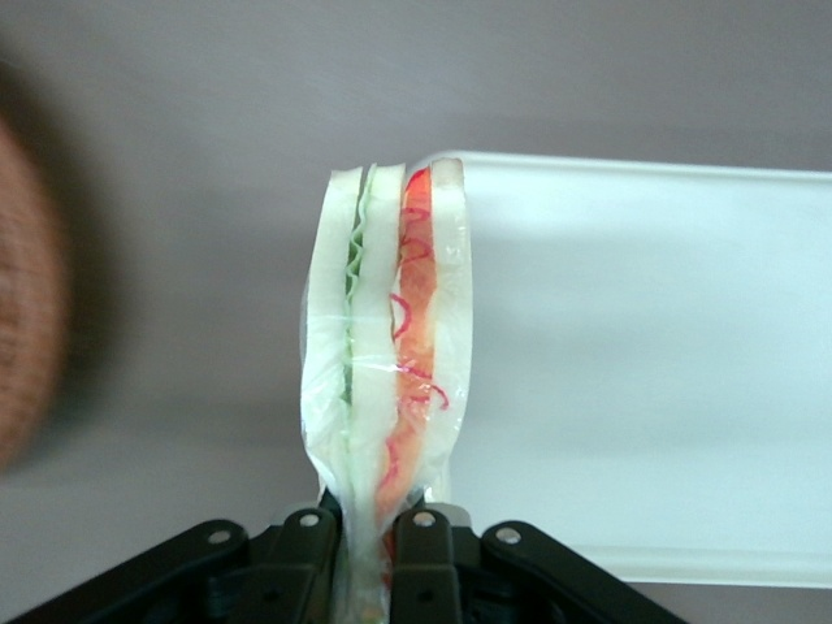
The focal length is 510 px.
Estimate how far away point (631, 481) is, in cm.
31.8
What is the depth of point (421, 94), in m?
0.254
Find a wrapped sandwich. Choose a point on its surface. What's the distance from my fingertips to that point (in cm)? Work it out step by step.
Where the fingertips would meet: pixel (382, 480), depth ≈ 16.3 cm
Wrapped sandwich: pixel (386, 377), depth ≈ 13.7 cm
Forward = object depth - fingertip depth = 13.7 - 16.3 = -2.6 cm
Right of the fingertips ≈ 0.3 cm
Down from the fingertips ≈ -3.6 cm
Total distance = √(forward² + right² + down²) = √((-2.6)² + 0.3² + (-3.6)²) = 4.5 cm
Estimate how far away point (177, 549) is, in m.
0.105
